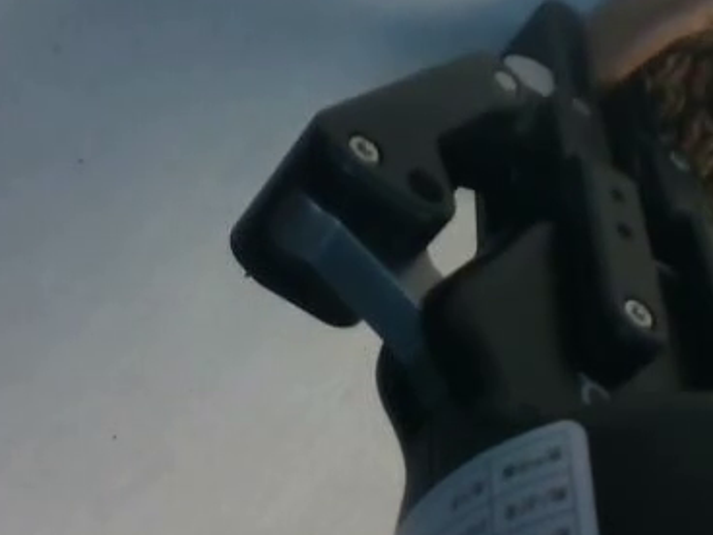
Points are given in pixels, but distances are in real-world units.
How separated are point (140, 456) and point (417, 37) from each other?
15.8cm

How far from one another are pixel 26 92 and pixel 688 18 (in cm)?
14.2

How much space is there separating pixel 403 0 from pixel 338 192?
4.09 inches

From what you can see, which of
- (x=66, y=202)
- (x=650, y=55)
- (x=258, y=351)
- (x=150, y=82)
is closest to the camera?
(x=650, y=55)

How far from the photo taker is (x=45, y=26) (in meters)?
0.250

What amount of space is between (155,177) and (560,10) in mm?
102

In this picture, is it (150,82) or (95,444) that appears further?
(95,444)

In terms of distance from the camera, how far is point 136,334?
0.315m

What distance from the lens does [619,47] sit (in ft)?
0.778

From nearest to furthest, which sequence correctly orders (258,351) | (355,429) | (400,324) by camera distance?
(400,324)
(258,351)
(355,429)

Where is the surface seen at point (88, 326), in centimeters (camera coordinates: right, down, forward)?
(-7.0, 1.5, 31.1)

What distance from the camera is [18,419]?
1.092 ft

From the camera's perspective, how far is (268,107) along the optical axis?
269 mm

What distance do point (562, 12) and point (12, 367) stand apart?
17.3 centimetres

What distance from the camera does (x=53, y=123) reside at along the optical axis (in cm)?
26.7

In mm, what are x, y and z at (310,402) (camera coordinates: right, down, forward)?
(-13, 39, 339)

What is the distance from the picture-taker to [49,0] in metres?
0.247

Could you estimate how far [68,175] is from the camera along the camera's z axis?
0.278 m

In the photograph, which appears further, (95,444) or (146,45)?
(95,444)

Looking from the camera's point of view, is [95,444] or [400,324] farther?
[95,444]

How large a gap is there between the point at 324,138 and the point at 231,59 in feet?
0.349

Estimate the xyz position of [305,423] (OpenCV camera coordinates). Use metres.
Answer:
(-0.015, 0.046, 0.346)

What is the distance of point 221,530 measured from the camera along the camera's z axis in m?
0.376
